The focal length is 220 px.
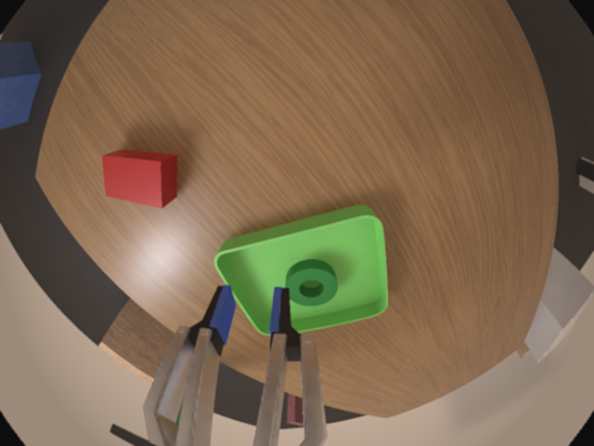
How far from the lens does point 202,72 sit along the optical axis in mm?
174

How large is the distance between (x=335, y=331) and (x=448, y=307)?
0.229 m

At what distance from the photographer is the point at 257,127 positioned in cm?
20.4

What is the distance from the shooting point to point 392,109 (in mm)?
190

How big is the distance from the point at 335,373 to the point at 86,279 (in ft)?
7.900

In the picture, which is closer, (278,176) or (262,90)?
(262,90)

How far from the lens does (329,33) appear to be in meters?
0.157

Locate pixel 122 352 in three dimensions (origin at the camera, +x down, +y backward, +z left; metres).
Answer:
(0.986, -1.071, 1.332)

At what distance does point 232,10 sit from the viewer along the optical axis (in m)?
0.142

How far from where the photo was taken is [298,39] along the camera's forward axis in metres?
0.161

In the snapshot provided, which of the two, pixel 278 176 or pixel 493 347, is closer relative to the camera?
pixel 278 176

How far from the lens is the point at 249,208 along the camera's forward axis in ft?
0.802

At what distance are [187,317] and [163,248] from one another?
156 mm

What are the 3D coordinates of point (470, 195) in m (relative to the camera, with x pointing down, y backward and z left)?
(-0.037, -0.229, -0.234)

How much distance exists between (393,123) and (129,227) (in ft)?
1.227

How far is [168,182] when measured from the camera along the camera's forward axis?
209 millimetres
